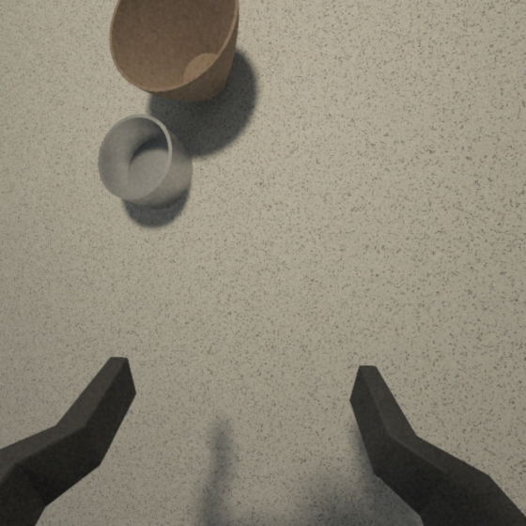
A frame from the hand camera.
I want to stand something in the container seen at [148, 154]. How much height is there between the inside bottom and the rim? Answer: approx. 2.8 cm
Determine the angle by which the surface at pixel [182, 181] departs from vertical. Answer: approx. 2 degrees
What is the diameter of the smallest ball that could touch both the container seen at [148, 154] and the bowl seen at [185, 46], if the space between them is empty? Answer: approx. 1.5 cm
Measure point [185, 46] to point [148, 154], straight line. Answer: approx. 9.6 cm
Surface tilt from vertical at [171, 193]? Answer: approx. 2 degrees
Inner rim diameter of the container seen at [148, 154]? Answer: approx. 6.3 cm
